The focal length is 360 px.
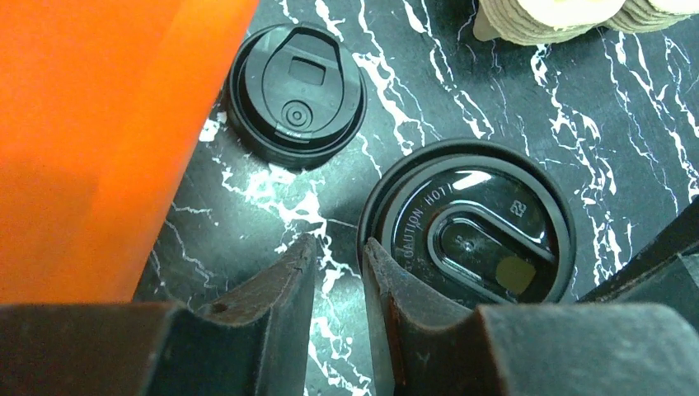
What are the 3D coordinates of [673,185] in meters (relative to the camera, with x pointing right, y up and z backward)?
(0.333, 0.016, -0.354)

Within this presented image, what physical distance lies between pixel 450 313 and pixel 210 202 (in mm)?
189

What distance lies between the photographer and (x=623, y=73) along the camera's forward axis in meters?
0.345

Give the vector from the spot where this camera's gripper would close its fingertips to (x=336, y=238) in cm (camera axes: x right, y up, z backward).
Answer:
(-0.2, -0.8, -10.1)

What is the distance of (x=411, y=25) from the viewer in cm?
28.1

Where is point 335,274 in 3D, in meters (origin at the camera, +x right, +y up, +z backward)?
(-0.006, -0.051, -0.248)

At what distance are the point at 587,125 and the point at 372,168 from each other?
0.219 m

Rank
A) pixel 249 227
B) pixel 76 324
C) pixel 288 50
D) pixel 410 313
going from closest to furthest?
pixel 76 324, pixel 410 313, pixel 288 50, pixel 249 227

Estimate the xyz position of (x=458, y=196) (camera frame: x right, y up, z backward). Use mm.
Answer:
(53, 2, -162)

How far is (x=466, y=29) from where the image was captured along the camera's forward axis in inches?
11.63

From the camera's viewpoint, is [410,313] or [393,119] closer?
[410,313]

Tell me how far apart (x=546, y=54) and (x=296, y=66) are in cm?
24.2

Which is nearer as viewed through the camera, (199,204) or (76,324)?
(76,324)

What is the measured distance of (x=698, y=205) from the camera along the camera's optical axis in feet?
0.355

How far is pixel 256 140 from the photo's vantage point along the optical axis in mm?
212

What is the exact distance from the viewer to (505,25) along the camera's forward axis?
24.7 centimetres

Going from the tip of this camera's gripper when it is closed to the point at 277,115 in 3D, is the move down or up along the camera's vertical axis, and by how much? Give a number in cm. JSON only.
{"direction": "up", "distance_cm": 6.7}

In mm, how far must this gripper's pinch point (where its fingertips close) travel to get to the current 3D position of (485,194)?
72

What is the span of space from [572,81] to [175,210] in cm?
35.3

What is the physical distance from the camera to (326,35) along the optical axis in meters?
0.216

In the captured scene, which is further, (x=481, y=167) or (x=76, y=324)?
(x=481, y=167)

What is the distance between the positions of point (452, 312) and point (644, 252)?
8.2cm

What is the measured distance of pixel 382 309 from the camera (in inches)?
3.28

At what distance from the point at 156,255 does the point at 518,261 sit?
0.203 m

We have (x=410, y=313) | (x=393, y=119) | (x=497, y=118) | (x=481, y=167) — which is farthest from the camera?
(x=497, y=118)

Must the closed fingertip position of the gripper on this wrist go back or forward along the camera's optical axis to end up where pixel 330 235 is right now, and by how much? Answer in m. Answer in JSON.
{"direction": "forward", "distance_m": 0.100}

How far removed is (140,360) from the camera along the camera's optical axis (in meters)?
0.031
